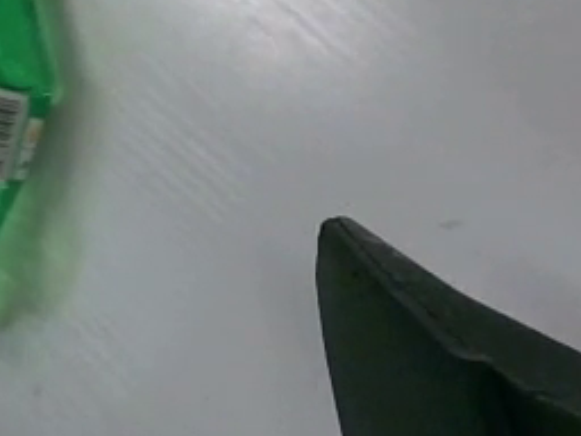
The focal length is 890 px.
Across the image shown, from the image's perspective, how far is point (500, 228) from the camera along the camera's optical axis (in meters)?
0.294

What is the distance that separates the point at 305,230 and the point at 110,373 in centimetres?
8.9

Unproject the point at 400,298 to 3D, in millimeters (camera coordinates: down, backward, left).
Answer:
(9, -109, -12)

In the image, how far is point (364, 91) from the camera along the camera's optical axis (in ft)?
0.977

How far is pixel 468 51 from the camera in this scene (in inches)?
11.44

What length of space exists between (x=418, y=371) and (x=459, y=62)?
8.11 inches

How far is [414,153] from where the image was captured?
297 millimetres

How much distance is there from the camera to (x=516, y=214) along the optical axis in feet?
0.961

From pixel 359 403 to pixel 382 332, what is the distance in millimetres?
17

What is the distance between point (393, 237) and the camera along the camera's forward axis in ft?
0.987

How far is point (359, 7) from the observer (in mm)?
295

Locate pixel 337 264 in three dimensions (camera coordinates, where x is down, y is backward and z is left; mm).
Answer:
(7, -139, -7)

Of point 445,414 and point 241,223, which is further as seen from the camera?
point 241,223

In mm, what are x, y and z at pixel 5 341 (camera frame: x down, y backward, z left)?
(47, -332, 108)

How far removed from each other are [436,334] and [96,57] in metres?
0.242

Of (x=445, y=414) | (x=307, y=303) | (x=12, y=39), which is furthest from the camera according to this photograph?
(x=307, y=303)

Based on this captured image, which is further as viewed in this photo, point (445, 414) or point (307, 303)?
point (307, 303)

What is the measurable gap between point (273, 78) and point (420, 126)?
2.00 inches

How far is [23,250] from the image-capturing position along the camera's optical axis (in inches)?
12.86

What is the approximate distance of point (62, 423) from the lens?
1.084ft

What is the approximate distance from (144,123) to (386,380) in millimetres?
216

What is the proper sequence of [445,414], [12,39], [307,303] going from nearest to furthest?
[445,414], [12,39], [307,303]

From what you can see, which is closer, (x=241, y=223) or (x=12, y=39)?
(x=12, y=39)
